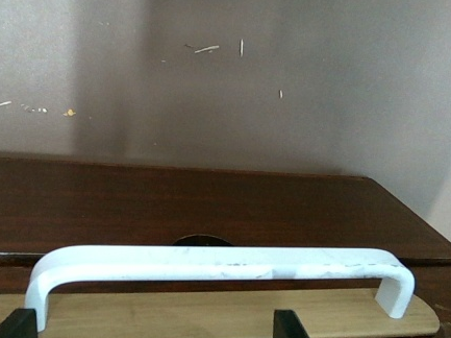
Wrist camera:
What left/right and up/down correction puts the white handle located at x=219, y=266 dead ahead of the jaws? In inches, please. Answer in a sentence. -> That's 1.0 inches to the right and 1.0 inches up.
